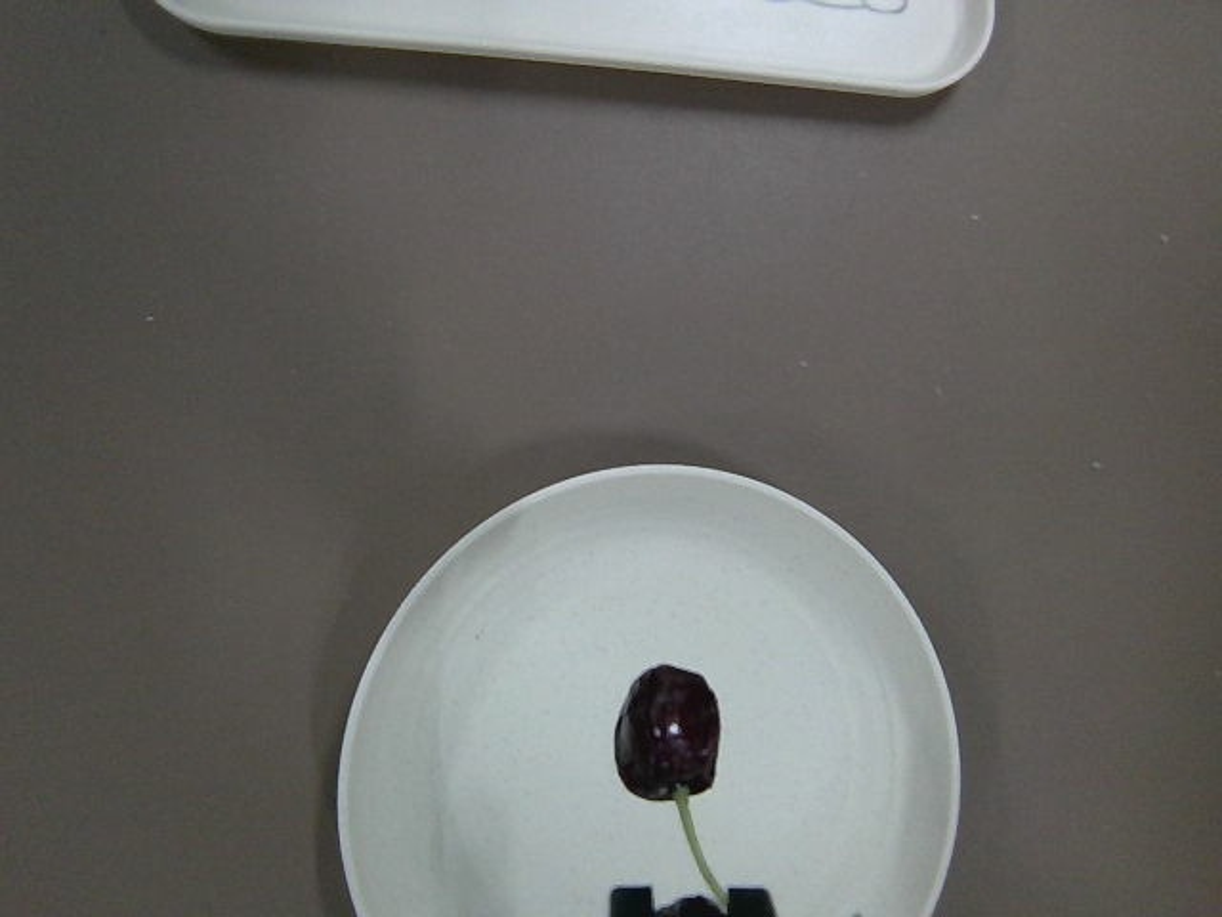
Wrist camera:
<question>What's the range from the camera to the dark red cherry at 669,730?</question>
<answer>roughly 171 mm</answer>
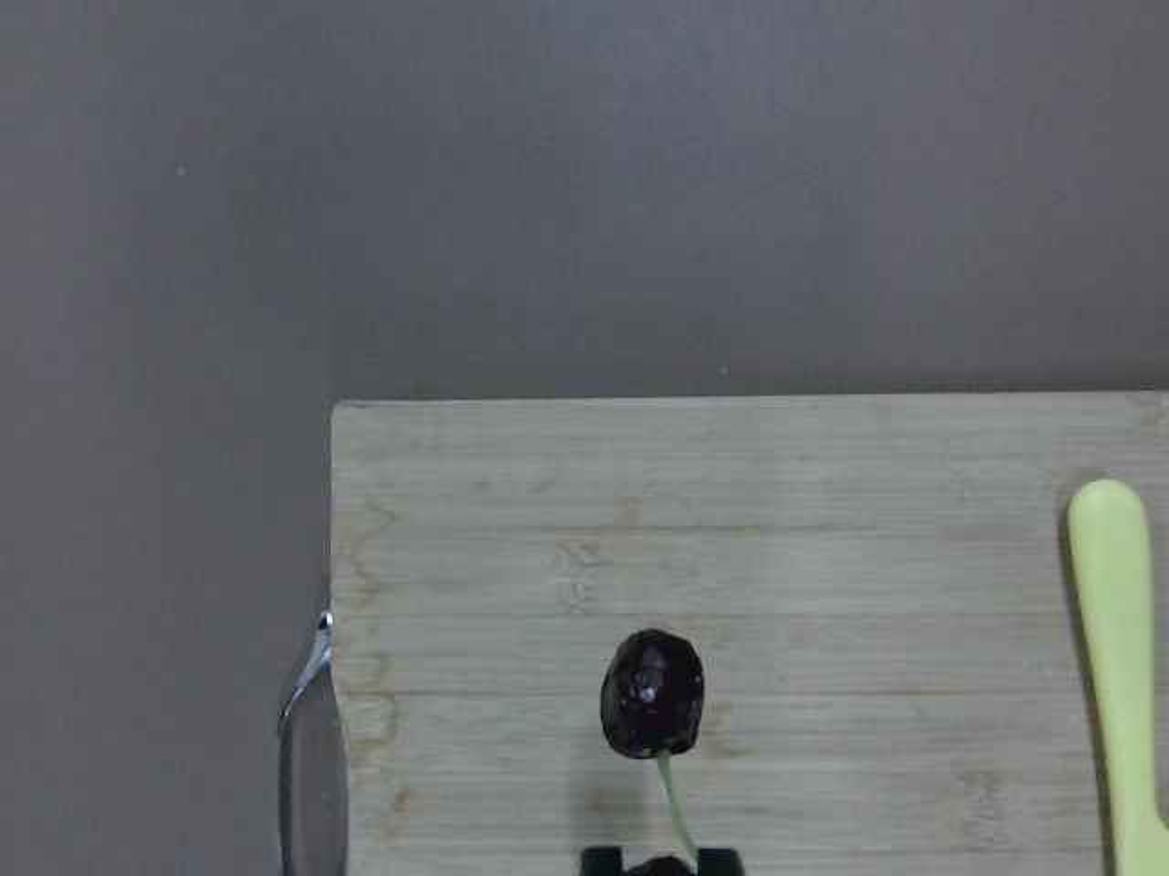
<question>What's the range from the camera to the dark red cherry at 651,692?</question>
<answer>roughly 175 mm</answer>
